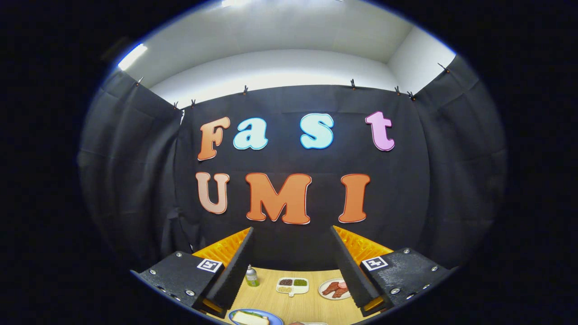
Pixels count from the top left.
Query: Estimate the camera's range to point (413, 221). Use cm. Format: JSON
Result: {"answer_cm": 63}
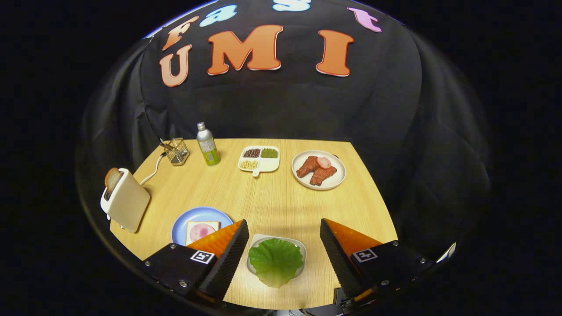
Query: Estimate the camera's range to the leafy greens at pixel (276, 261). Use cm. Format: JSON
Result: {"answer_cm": 25}
